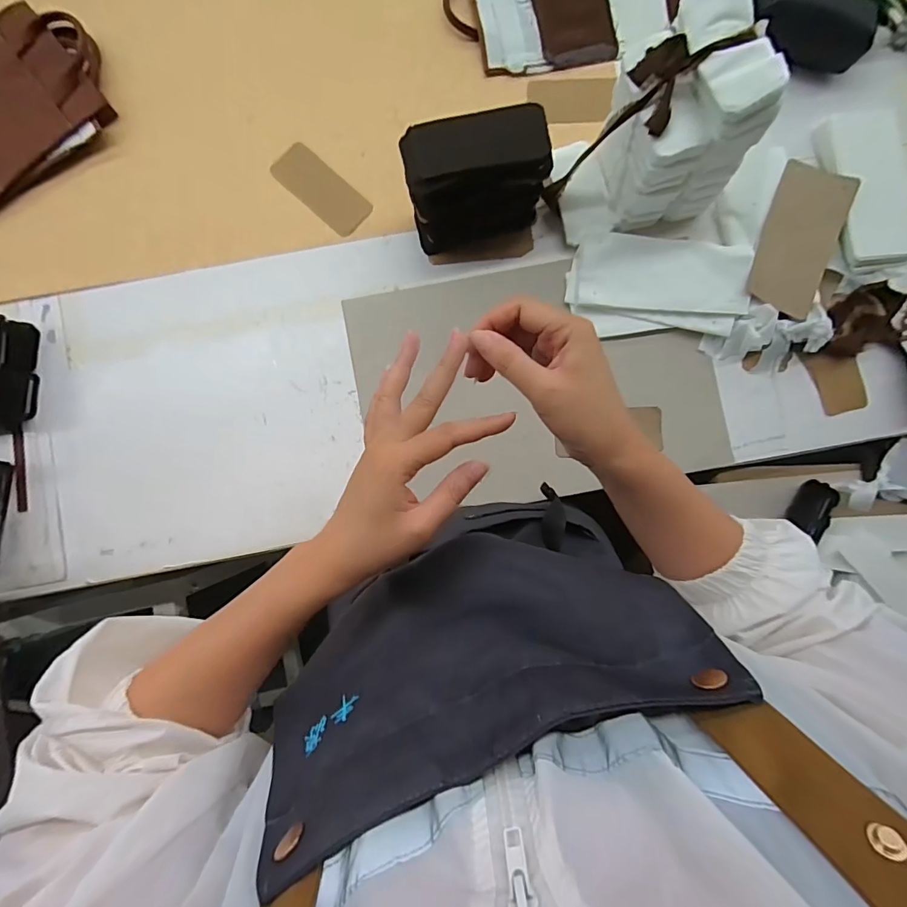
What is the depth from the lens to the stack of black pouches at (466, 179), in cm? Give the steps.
Edges: (409, 194), (553, 161)
Real span across the view: about 21.0 cm
Span in pixels = sqrt((553 - 409)^2 + (194 - 161)^2) = 148 px
Focal length: about 460 px
Distance = focal length * real span / span in pixels = 460 * 21.0 / 148 = 65.3 cm
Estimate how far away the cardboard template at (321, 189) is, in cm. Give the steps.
Edges: (281, 155), (360, 225)
Real span across the view: about 16.8 cm
Span in pixels = sqrt((360 - 281)^2 + (225 - 155)^2) = 106 px
Distance = focal length * real span / span in pixels = 460 * 16.8 / 106 = 72.9 cm
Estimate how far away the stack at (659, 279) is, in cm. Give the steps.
Edges: (566, 285), (750, 300)
Real span across the view: about 28.2 cm
Span in pixels = sqrt((750 - 566)^2 + (300 - 285)^2) = 185 px
Distance = focal length * real span / span in pixels = 460 * 28.2 / 185 = 70.1 cm
